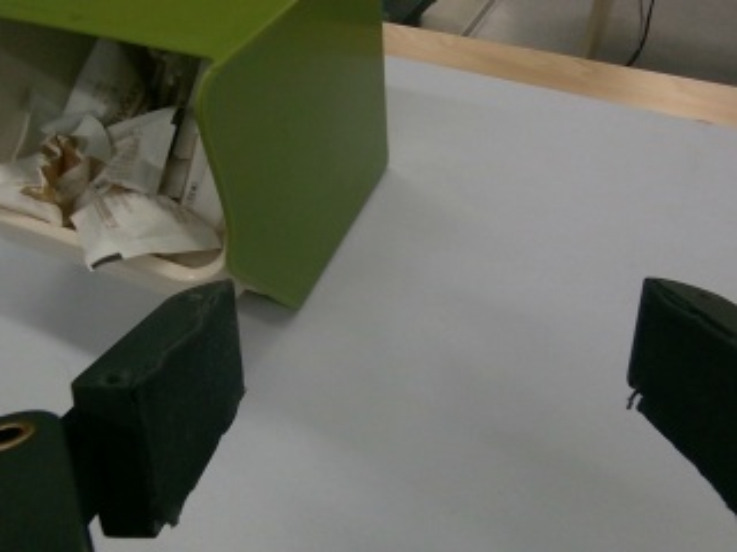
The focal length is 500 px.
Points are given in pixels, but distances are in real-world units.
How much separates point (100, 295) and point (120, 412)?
226mm

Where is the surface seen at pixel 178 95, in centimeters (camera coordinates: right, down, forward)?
(-9.6, -9.2, 26.0)

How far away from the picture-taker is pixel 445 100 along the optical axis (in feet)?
1.163

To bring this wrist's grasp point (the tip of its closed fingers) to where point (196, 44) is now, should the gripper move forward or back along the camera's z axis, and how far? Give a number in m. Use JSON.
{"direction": "forward", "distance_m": 0.043}

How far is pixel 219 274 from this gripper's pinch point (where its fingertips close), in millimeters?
99

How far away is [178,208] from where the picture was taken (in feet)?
0.649

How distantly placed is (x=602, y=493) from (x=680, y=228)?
157mm

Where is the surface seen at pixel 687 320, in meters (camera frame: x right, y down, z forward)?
(0.051, 0.007, 0.077)

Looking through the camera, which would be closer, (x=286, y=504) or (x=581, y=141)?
(x=286, y=504)

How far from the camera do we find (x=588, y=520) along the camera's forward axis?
17.8cm

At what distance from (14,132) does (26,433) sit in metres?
0.214

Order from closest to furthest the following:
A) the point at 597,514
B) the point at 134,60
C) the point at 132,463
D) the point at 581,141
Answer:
the point at 132,463
the point at 597,514
the point at 134,60
the point at 581,141

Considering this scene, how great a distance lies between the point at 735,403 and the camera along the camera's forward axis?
0.224 ft

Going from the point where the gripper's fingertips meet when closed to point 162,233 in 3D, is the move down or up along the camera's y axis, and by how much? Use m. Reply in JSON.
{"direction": "up", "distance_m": 0.022}

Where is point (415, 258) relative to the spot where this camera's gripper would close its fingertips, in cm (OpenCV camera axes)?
(1.0, -1.6, 15.1)

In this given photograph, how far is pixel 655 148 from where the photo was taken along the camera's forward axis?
30.7cm

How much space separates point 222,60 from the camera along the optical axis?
146mm

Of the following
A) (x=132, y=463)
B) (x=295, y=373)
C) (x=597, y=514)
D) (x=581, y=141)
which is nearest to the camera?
(x=132, y=463)

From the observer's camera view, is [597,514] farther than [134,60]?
No

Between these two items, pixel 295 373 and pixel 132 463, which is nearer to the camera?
pixel 132 463

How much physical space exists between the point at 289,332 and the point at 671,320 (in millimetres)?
183

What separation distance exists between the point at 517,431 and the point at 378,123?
17.3 cm

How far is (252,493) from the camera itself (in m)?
0.194

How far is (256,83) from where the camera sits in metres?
0.164

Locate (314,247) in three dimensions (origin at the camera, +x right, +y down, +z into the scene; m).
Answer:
(-0.025, -0.014, 0.241)

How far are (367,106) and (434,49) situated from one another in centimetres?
22.2

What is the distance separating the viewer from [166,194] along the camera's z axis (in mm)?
217
